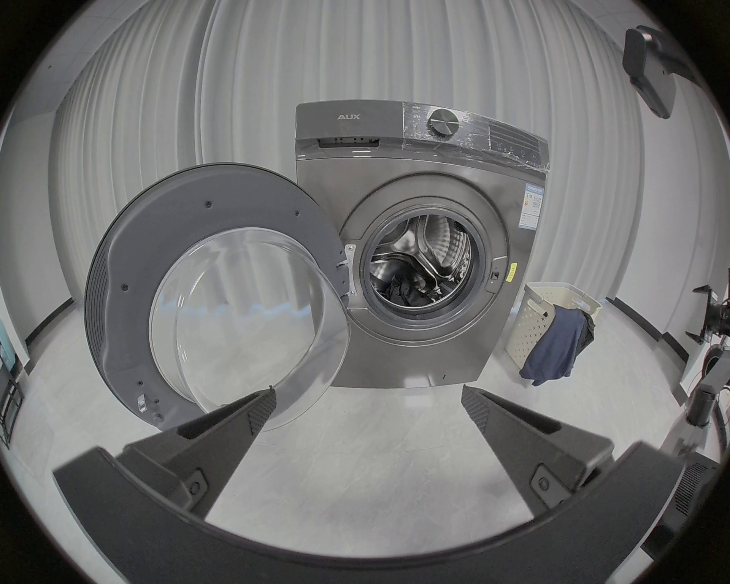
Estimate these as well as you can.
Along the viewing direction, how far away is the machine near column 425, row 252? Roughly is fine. 73 cm
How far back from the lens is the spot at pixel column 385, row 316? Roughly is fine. 53 cm
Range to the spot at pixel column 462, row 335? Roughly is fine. 55 cm
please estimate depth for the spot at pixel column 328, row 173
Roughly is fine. 36 cm
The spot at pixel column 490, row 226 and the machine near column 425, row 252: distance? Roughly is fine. 33 cm
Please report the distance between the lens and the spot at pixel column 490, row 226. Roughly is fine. 41 cm
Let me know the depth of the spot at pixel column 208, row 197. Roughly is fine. 17 cm
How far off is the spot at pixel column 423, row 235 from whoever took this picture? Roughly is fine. 69 cm
